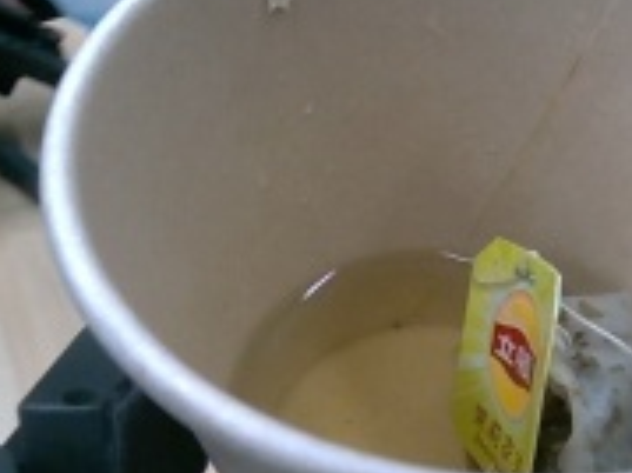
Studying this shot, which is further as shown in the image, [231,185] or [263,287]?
[263,287]

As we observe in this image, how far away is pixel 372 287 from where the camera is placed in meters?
0.141

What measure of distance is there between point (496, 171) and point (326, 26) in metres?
0.043

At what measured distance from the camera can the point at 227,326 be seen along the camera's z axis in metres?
0.109

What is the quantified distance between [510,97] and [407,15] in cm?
2.1

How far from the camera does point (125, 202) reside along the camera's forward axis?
0.247 ft

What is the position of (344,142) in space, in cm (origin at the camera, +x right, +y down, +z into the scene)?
(0.4, -1.4, 11.5)

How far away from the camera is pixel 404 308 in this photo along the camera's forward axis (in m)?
0.144

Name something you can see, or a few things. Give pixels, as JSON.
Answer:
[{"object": "soaked tea bag", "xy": [591, 390]}]

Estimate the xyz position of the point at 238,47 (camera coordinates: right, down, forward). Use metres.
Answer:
(-0.009, -0.022, 0.090)

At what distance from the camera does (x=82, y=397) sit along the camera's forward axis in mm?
73

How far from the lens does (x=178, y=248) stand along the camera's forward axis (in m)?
0.089

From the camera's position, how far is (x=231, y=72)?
0.090 meters

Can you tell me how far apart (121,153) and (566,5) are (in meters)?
0.057

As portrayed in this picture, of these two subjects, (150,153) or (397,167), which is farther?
(397,167)

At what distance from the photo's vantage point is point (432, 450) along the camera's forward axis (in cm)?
12.6

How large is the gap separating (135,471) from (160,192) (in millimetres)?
29

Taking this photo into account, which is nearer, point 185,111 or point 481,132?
point 185,111
